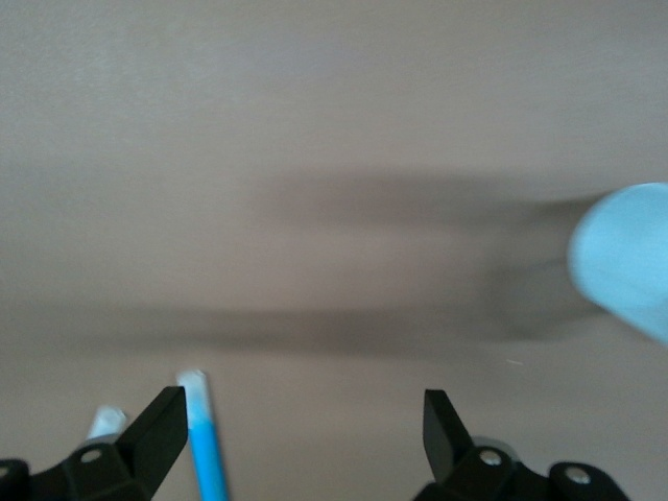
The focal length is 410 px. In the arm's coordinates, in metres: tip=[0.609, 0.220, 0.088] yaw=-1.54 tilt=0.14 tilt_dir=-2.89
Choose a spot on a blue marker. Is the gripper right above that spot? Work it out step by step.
Blue marker: pixel (203, 433)
Where the gripper would land: (312, 311)
Gap right in the image ~ -0.075 m
Gap up in the image ~ -0.083 m
Image right, in the arm's axes = (cos(yaw), sin(yaw)) = (cos(-1.54), sin(-1.54)) = (0.031, -1.000)
Image up, in the arm's axes = (-sin(yaw), cos(yaw)) = (1.000, 0.031)
Move = gap right * image right + gap up * image up = -0.075 * (0.031, -1.000) + (-0.083) * (1.000, 0.031) = (-0.085, 0.072) m
Target = tip + move = (0.609, 0.220) + (-0.085, 0.072) = (0.524, 0.292) m
Length of the move = sqrt((-0.085)**2 + 0.072**2) = 0.111 m
Lined up (within 0.02 m)? 0.111 >= 0.02, so no
